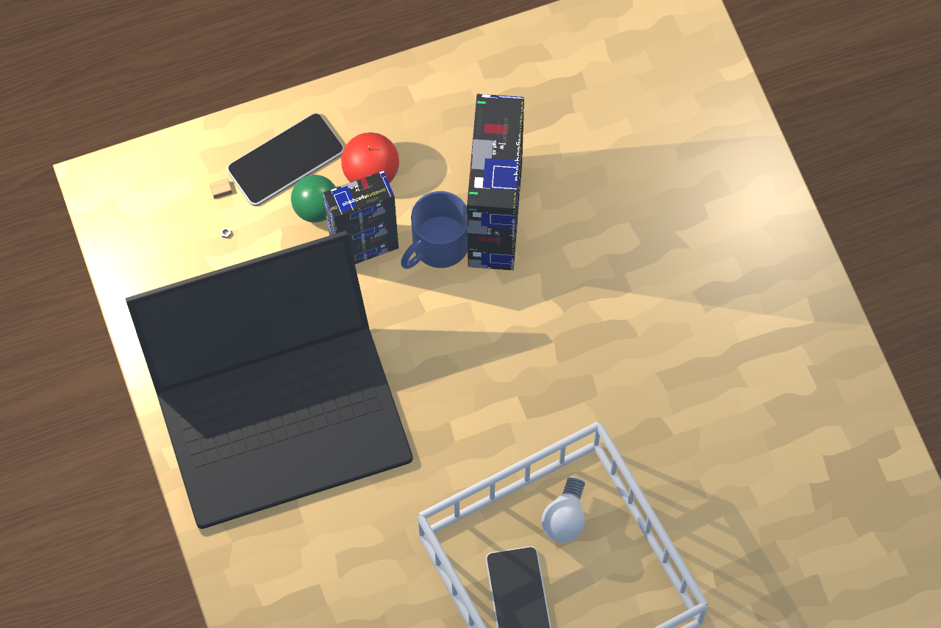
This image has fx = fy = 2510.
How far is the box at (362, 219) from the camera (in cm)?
335.8
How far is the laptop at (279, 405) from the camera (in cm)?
340.2
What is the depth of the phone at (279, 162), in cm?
358.2
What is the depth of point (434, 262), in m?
3.467
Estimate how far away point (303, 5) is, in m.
4.545
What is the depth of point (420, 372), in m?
3.424
